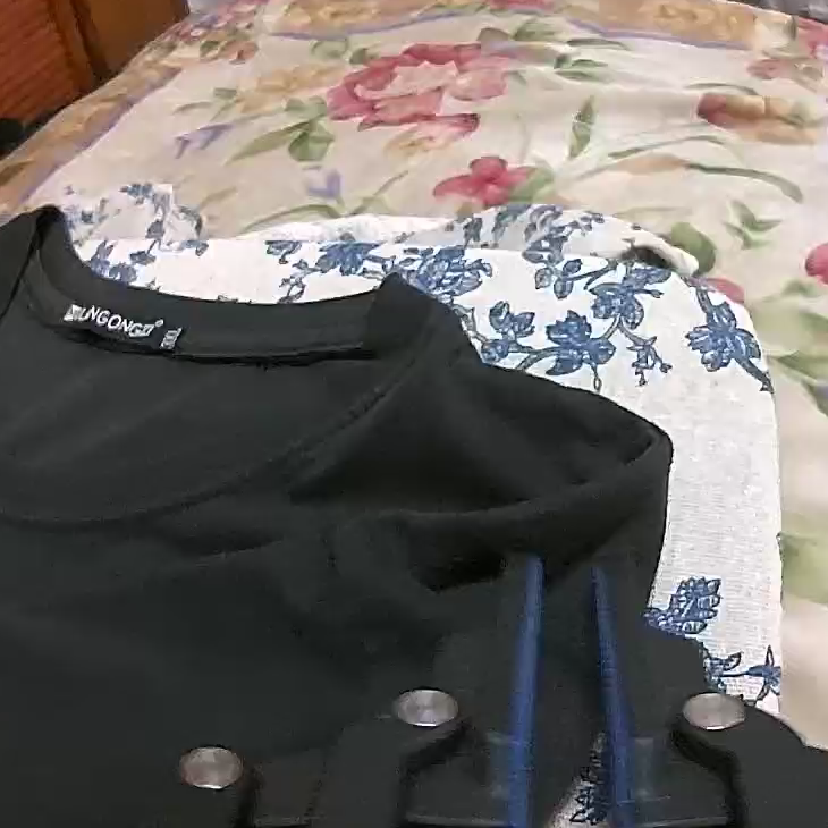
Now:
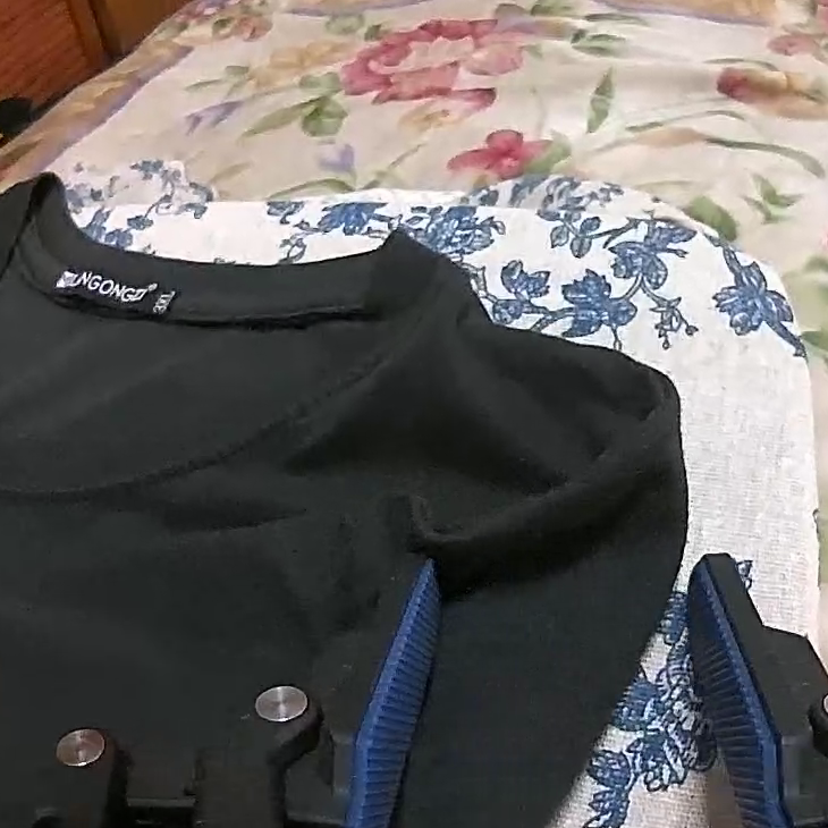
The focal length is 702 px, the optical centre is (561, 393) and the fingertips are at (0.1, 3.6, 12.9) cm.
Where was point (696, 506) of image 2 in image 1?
[670, 530]
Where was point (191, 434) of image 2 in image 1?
[202, 466]
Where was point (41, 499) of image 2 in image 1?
[57, 528]
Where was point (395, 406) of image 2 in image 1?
[392, 442]
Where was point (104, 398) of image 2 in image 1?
[117, 430]
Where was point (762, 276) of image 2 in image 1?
[732, 314]
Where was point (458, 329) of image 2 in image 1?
[450, 369]
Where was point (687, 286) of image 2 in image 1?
[662, 326]
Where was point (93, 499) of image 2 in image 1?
[108, 528]
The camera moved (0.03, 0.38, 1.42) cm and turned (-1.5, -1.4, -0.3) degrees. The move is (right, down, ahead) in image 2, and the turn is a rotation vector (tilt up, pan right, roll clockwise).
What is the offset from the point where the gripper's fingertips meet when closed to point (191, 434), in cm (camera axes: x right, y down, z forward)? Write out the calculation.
Same point in image 1: (202, 466)
Lens distortion: noticeable, but triangulation still works here
Without the rotation = (202, 466) rotated by (1.5, 1.4, 0.3) degrees = (224, 445)
Parallax in x = 224 − 191 = 33 px
Pixels from centre = 224 − 561 = -337 px
Depth = (focal length × move right − pixels from centre × move ahead) / parallax = (702 × 0.03 − (-337) × 1.42) / 33 = (21.06 − (-478.54)) / 33 = 499.6 / 33 = 15.1 cm
Right of the camera ≈ -8.8 cm
Down from the camera ≈ 1.0 cm
From the fingertips = (right, down, depth) − fingertips = (-8.8, 1.0, 15.1) − (0.1, 3.6, 12.9) = (-8.9, -2.6, 2.2) cm
Is that point where the fingertips would close? no
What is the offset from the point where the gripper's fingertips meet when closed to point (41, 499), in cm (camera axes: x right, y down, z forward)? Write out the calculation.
Same point in image 1: (57, 528)
Lens distortion: too large to triangulate
Depth ≈ 13.4 cm
Right of the camera ≈ -12.6 cm
Down from the camera ≈ 2.6 cm
From the fingertips = (right, down, depth) − fingertips = (-12.6, 2.6, 13.4) − (0.1, 3.6, 12.9) = (-12.7, -1.0, 0.5) cm
Is that point where the fingertips would close? no
